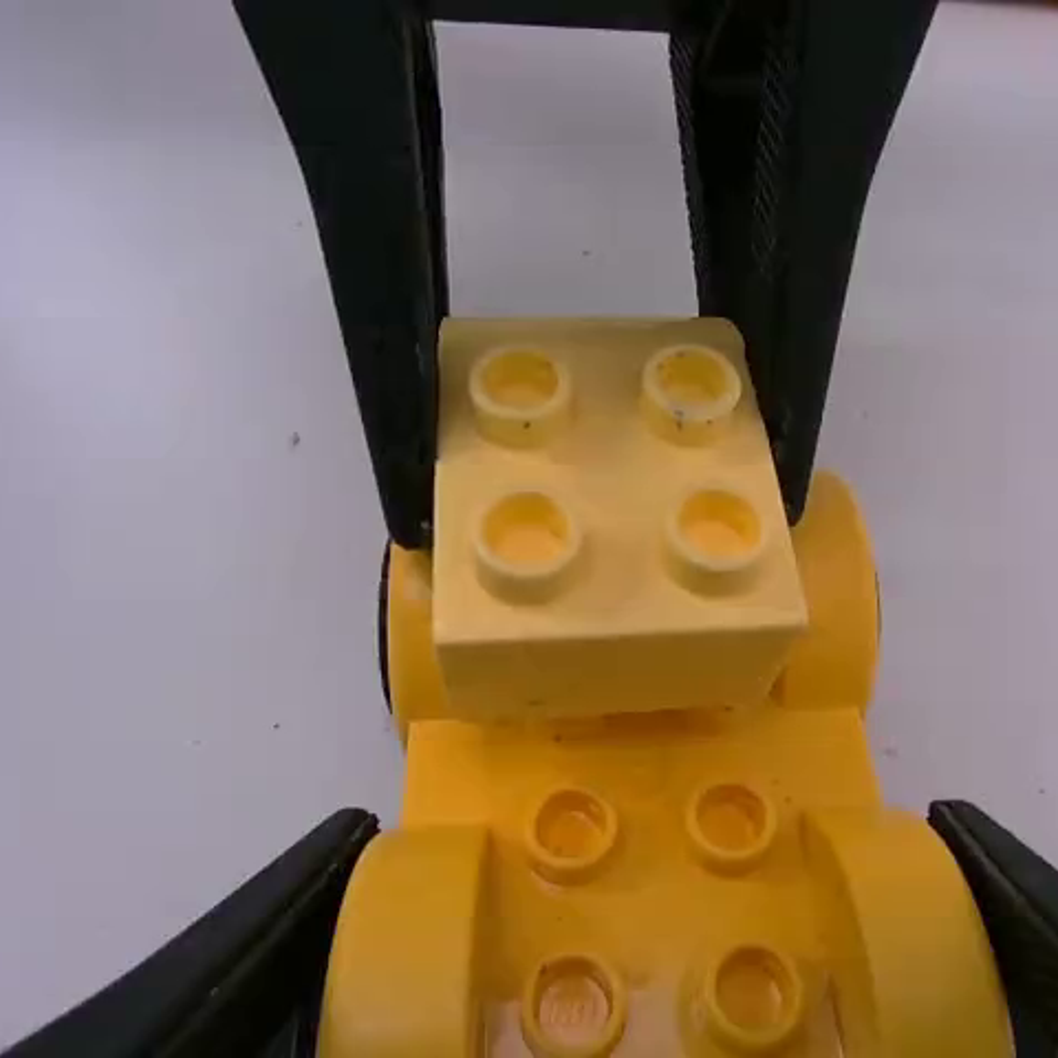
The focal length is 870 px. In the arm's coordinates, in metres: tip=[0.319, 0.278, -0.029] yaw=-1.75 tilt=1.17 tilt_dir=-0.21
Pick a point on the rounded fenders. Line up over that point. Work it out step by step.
Rounded fenders: at (406, 951)
Spot straight below the gripper: (663, 856)
Error right in the picture ≈ -0.022 m
Error up in the picture ≈ -0.016 m
Picture right, in the arm's axes = (cos(yaw), sin(yaw)) = (cos(-1.75), sin(-1.75)) = (-0.178, -0.984)
Picture up, in the arm's axes = (-sin(yaw), cos(yaw)) = (0.984, -0.178)
Move = error right × picture right + error up × picture up = -0.022 × (-0.178, -0.984) + (-0.016) × (0.984, -0.178) = (-0.012, 0.024) m
Target = tip + move = (0.319, 0.278) + (-0.012, 0.024) = (0.307, 0.302) m
Distance to move = √((-0.012)² + 0.024²) = 0.027 m
Lined up already (within 0.02 m)? 0.027 ≥ 0.02, so no
